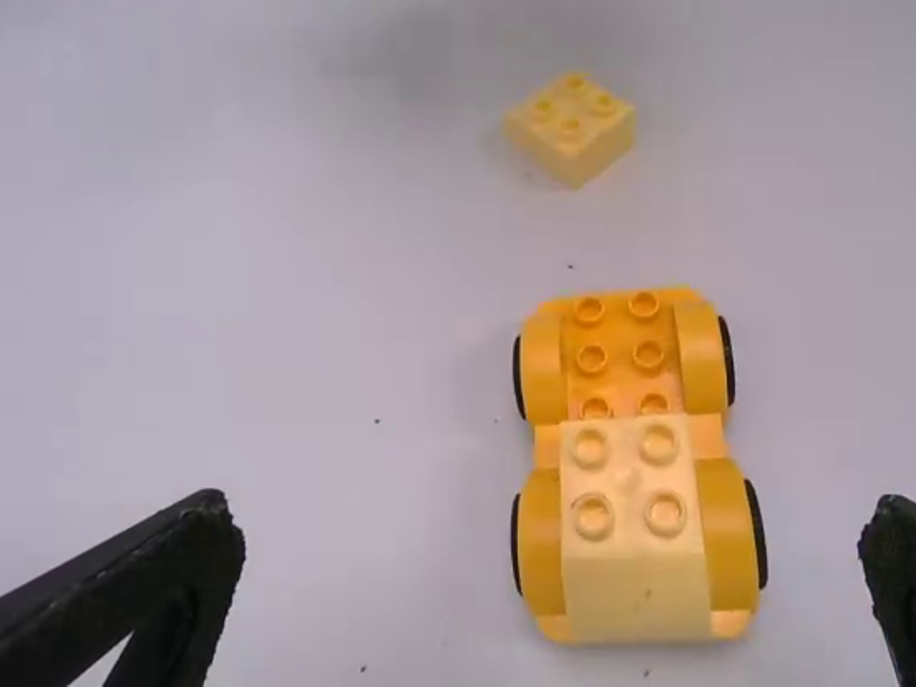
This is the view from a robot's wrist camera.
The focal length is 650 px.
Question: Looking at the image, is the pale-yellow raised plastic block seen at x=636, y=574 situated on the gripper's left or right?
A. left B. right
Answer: B

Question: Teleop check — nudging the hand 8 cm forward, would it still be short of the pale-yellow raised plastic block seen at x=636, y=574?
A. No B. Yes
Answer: A

